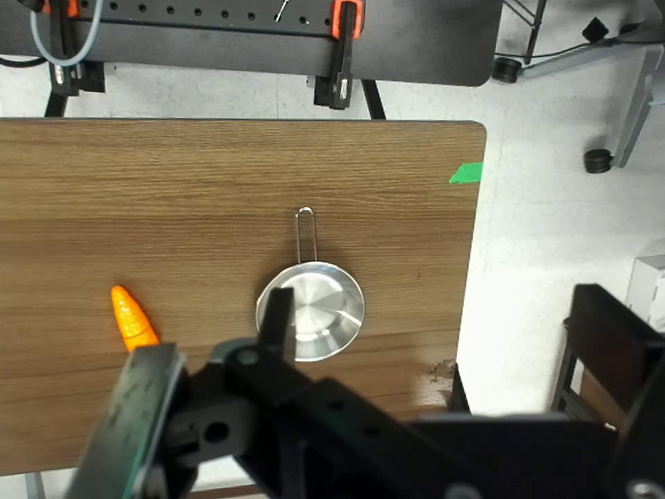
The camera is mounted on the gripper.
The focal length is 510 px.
Of the surface at (x=658, y=183) and the surface at (x=404, y=172), which sits deeper in the scene? the surface at (x=658, y=183)
Of the surface at (x=131, y=80) and the surface at (x=596, y=320), which sits deeper in the scene? the surface at (x=131, y=80)
Of the surface at (x=495, y=423) and the surface at (x=545, y=204), which sits deeper in the scene? the surface at (x=545, y=204)
